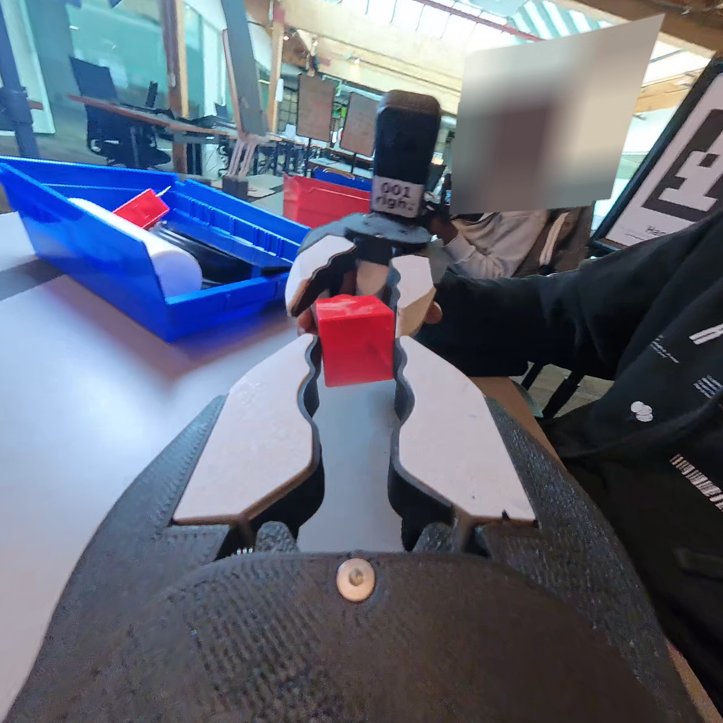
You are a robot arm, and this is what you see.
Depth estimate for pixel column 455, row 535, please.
2.5 inches
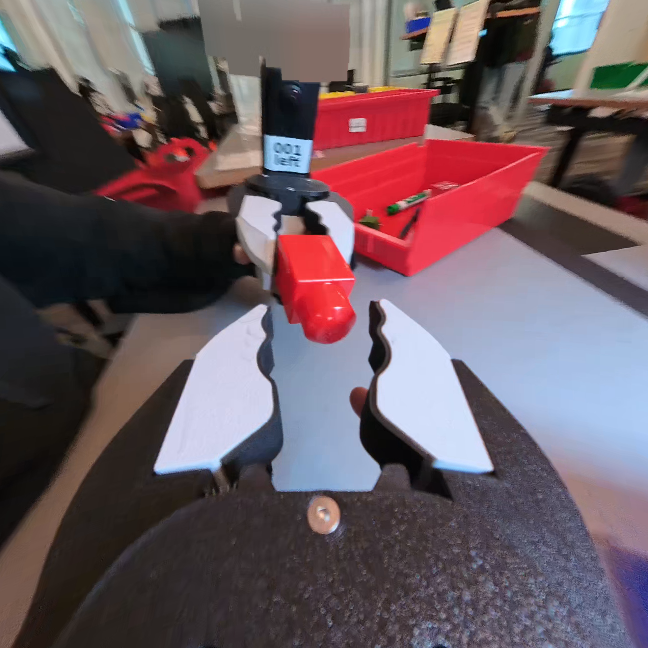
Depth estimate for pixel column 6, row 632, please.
5.9 inches
